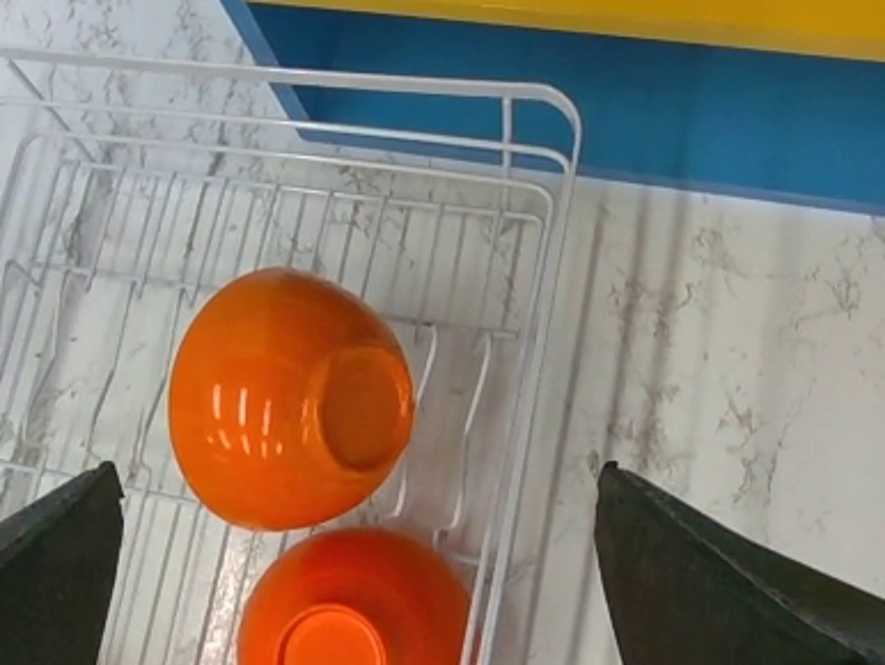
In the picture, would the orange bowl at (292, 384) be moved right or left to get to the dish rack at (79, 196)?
Left.
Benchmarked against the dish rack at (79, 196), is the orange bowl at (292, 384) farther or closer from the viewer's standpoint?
Closer.
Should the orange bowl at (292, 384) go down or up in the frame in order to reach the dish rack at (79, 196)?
Up.
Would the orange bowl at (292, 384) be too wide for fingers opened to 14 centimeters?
Nope.
